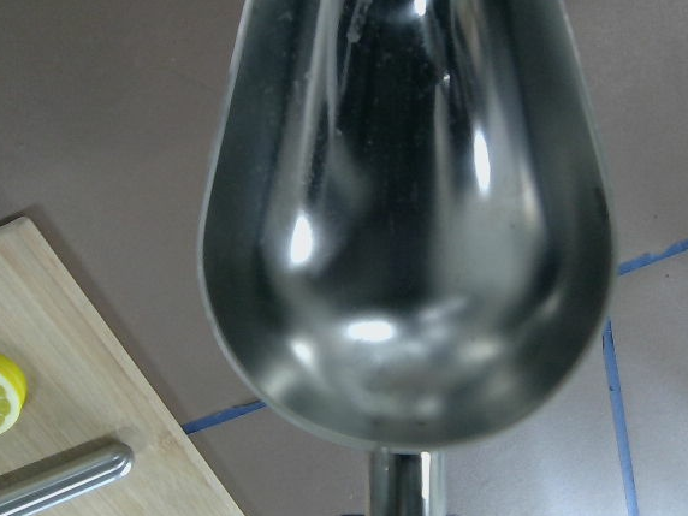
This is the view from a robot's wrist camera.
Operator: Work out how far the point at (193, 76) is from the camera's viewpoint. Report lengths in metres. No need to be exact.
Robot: Approximately 0.33 metres
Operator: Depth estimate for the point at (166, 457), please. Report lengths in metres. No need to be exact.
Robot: Approximately 0.41 metres
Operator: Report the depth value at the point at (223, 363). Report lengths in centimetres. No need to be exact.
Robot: Approximately 41 centimetres
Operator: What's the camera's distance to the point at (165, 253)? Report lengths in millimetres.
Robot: Approximately 370 millimetres
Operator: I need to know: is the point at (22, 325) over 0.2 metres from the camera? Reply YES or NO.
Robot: YES
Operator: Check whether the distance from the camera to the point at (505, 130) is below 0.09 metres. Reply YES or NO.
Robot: NO
